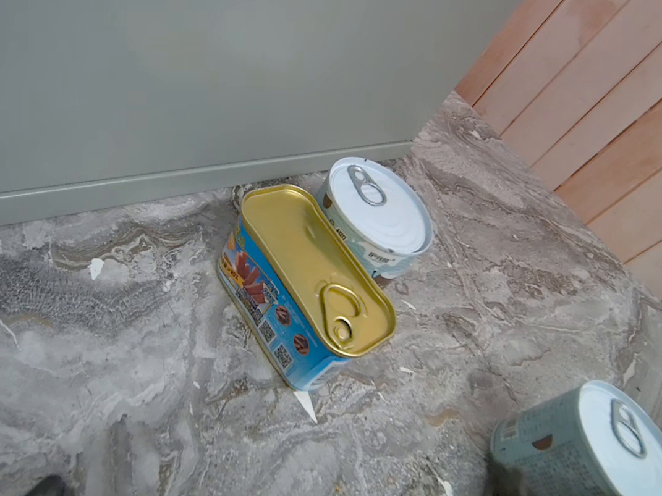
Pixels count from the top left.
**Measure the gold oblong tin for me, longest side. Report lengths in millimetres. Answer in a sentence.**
The physical length of the gold oblong tin comes to roughly 102 mm.

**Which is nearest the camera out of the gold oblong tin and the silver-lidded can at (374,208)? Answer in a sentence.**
Comparing the gold oblong tin with the silver-lidded can at (374,208), the nearer to the camera is the gold oblong tin.

